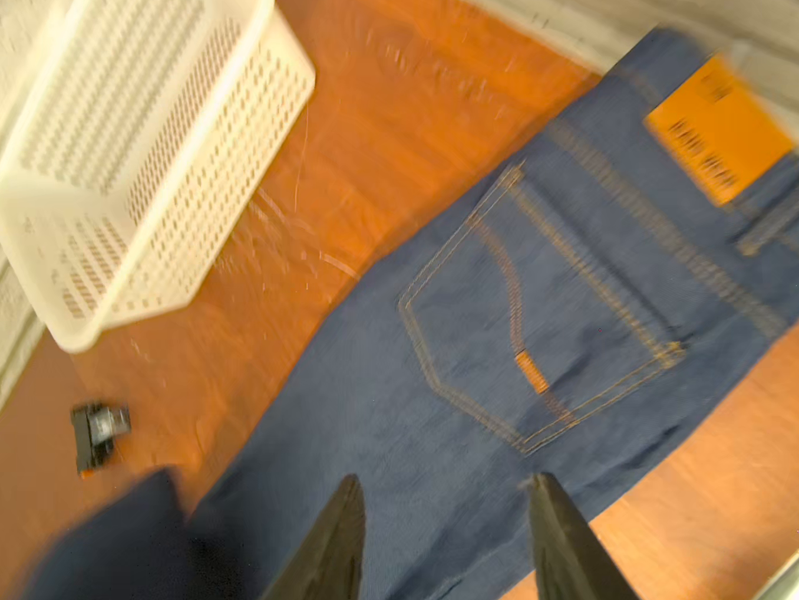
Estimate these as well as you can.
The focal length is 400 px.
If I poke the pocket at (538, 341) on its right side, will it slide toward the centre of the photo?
Yes
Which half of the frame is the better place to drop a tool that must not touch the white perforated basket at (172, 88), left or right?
Right
